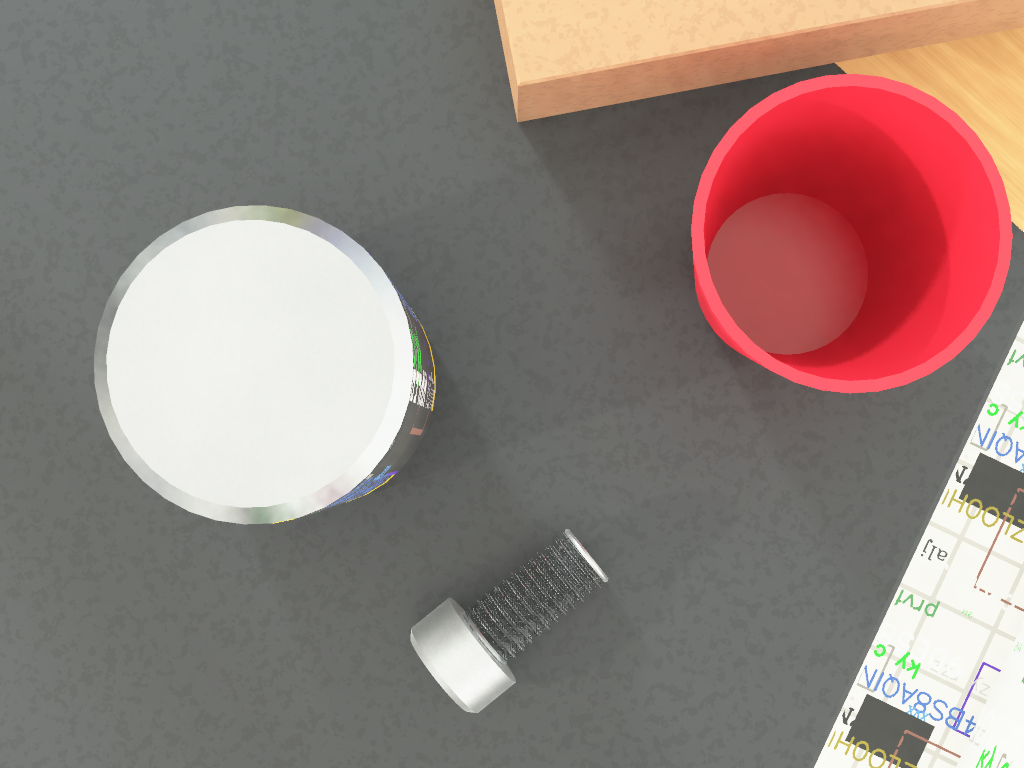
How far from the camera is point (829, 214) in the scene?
0.45m

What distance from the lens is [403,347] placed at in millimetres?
345

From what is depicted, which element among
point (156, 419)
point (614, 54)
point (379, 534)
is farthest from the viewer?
point (379, 534)

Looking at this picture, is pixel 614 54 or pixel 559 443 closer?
pixel 614 54

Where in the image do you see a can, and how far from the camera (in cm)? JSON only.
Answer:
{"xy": [261, 367], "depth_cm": 34.3}

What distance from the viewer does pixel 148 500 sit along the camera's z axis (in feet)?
1.48

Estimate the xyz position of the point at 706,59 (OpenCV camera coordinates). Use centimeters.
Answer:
(5.4, -9.1, 42.0)

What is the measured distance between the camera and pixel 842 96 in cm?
37.3

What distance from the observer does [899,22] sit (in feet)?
1.38

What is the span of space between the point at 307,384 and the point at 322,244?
1.27 inches

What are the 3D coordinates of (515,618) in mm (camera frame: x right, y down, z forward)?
(1, 67, 429)

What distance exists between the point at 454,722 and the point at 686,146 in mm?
187

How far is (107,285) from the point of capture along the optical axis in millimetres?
454

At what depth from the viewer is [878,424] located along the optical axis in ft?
1.49

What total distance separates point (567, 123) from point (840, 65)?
85 mm

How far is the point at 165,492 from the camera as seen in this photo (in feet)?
1.13

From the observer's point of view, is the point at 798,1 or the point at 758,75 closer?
the point at 798,1

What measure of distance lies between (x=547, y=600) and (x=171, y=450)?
0.13 metres
